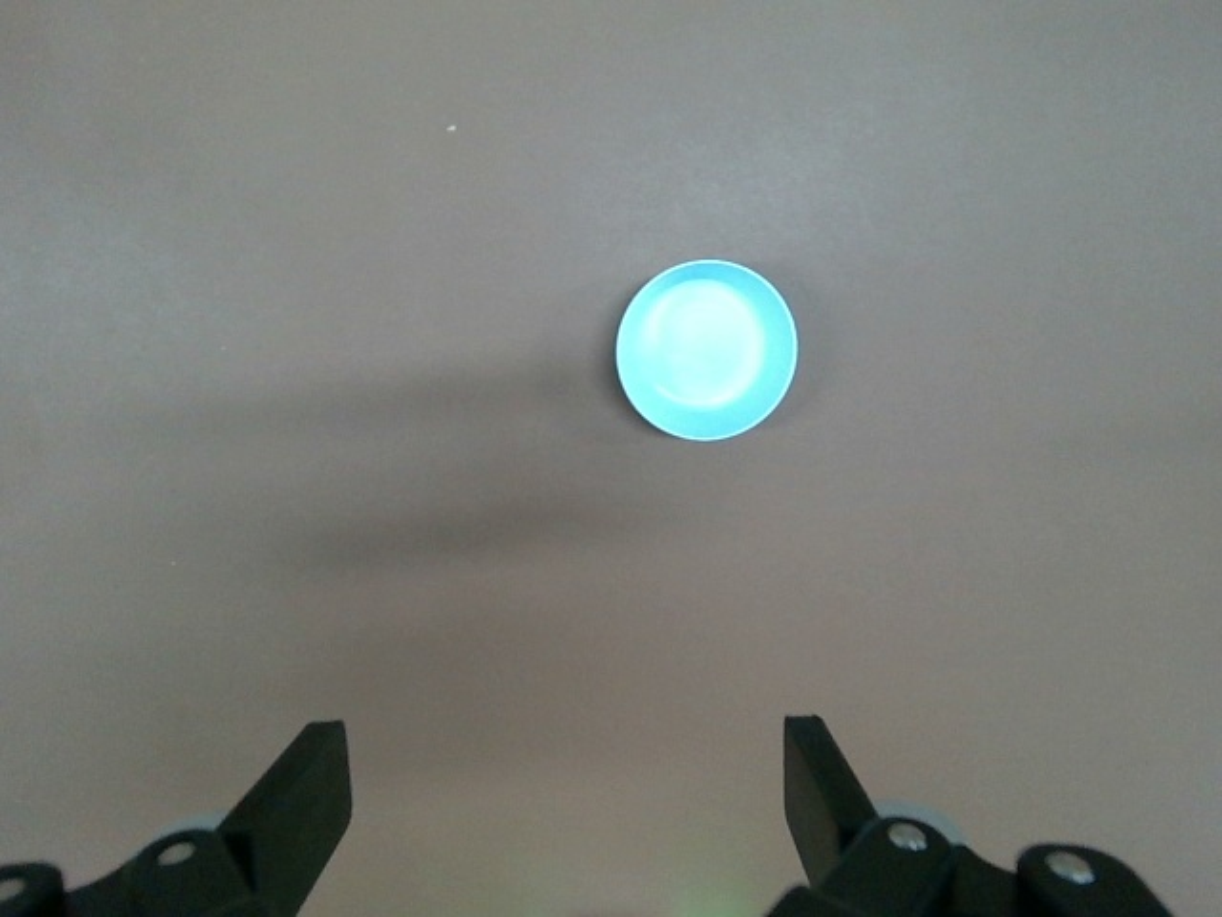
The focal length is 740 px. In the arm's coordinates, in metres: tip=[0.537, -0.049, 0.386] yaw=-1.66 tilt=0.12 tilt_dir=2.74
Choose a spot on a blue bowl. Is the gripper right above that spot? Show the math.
Blue bowl: at (707, 344)
Spot straight below the gripper: (615, 419)
Error right in the image ≈ 0.066 m
Error up in the image ≈ 0.055 m
Image right, in the arm's axes = (cos(yaw), sin(yaw)) = (cos(-1.66), sin(-1.66)) = (-0.089, -0.996)
Image up, in the arm's axes = (-sin(yaw), cos(yaw)) = (0.996, -0.089)
Move = error right × image right + error up × image up = 0.066 × (-0.089, -0.996) + 0.055 × (0.996, -0.089) = (0.049, -0.071) m
Goal = tip + move = (0.537, -0.049) + (0.049, -0.071) = (0.586, -0.120) m
Length of the move = √(0.049² + (-0.071)²) = 0.086 m
Lined up (within 0.02 m)? 0.086 ≥ 0.02, so no
